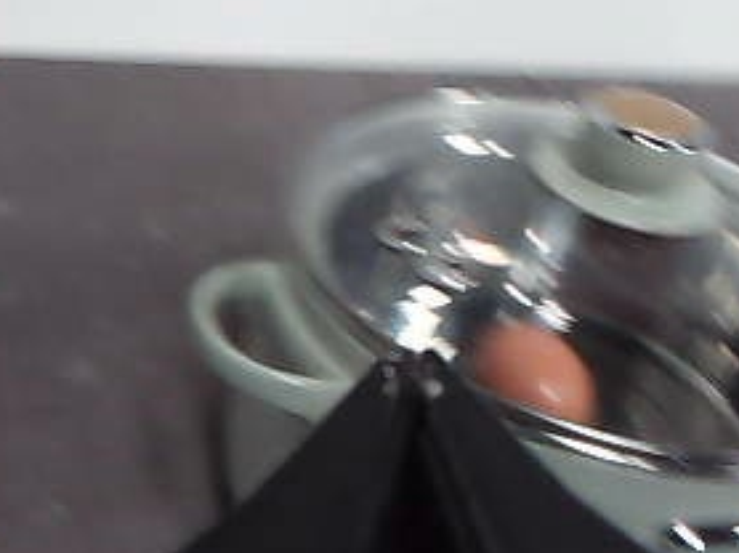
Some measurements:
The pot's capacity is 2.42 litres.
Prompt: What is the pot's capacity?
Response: The pot's capacity is 2.42 litres.

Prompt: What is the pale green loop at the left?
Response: It is a handle of the pot.

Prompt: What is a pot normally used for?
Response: Cooking food.

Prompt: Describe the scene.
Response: A pale green pot with a clear lid sits on a dark grey-brown surface, with a brown, egg-shaped object visible inside. The black tips of a gripper reach in from the bottom of the picture. The image is somewhat blurry, and there is a white area along the top.

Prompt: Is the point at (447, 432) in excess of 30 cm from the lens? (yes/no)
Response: no

